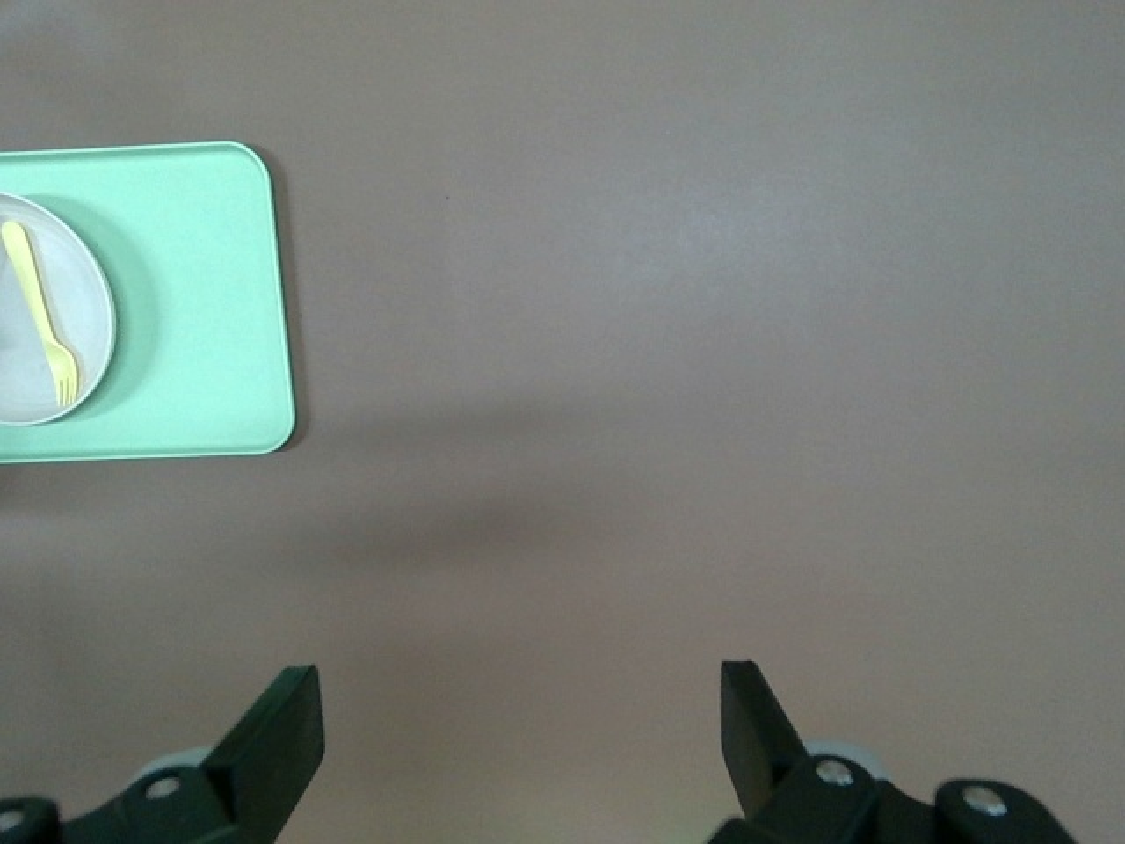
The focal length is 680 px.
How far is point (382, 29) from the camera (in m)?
0.549
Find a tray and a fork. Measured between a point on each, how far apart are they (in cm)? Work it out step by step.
Tray: at (178, 224), depth ~ 58.0 cm
Fork: at (64, 368), depth ~ 59.6 cm
Difference across the image ~ 16.5 cm
Depth difference = 59.6 - 58.0 = 1.6 cm
Distance = sqrt(difference across the image**2 + depth difference**2) = sqrt(16.5**2 + 1.6**2) = 16.6 cm
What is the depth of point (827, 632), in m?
0.617
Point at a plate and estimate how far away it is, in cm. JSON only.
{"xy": [76, 289], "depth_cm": 58.8}
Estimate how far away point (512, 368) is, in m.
0.591
